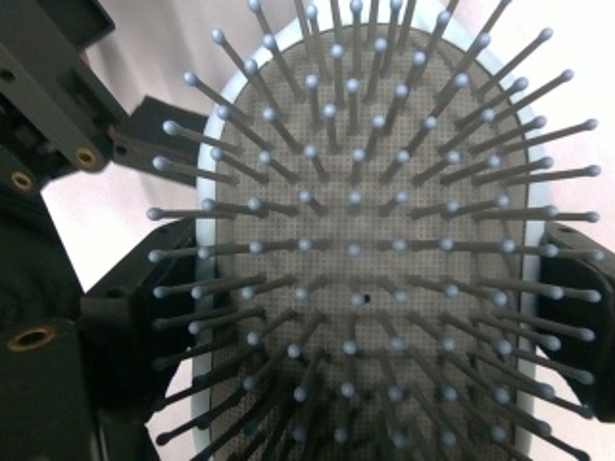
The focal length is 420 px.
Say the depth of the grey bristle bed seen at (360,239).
8.6 cm
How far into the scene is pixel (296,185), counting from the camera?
8.7 cm
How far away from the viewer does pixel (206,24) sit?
15.1 cm
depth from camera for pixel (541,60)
13.6 cm
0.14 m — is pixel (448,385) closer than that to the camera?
Yep
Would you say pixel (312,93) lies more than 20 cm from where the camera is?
Nope
